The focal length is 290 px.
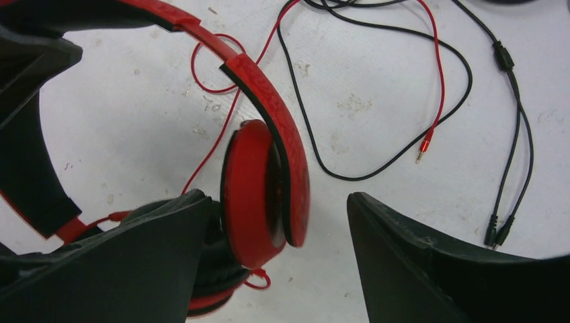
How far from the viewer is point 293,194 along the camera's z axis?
0.139m

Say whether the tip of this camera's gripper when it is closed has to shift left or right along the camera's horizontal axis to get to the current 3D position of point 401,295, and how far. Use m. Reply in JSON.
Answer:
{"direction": "right", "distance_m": 0.040}

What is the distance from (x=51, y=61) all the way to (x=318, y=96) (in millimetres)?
235

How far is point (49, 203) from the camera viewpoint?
18.9 cm

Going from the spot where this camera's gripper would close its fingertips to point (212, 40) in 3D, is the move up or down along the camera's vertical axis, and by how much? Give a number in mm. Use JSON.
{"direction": "up", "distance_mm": 73}

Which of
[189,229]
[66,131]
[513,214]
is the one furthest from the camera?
[66,131]

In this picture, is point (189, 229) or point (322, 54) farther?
point (322, 54)

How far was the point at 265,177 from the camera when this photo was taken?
0.141 metres

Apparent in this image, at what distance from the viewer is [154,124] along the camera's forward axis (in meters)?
0.323

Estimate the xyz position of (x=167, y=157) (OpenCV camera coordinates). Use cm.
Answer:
(-12.7, -0.4, 32.1)

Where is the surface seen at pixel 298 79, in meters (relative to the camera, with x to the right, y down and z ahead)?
(0.018, -0.090, 0.324)

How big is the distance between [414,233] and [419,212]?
0.253 meters

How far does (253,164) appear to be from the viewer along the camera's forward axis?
139mm

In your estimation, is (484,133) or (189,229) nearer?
(189,229)

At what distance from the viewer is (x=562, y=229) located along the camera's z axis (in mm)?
311

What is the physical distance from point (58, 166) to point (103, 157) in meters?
0.053

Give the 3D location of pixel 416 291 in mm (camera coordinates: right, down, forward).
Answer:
(37, 36, 81)

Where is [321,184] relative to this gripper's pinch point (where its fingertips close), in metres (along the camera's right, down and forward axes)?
(0.045, 0.007, 0.168)

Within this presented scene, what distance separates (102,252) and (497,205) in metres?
0.367

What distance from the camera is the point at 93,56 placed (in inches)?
12.95

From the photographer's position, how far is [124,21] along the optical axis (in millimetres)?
129

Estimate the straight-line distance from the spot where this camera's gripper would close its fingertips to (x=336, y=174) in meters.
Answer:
0.175

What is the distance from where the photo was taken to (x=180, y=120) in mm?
323

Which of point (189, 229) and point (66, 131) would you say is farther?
point (66, 131)

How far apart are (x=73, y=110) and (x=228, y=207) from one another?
0.980 ft

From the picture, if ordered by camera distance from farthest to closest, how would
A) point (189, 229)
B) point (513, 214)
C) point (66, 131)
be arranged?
point (66, 131) → point (513, 214) → point (189, 229)

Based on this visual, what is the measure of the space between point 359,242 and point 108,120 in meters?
0.309
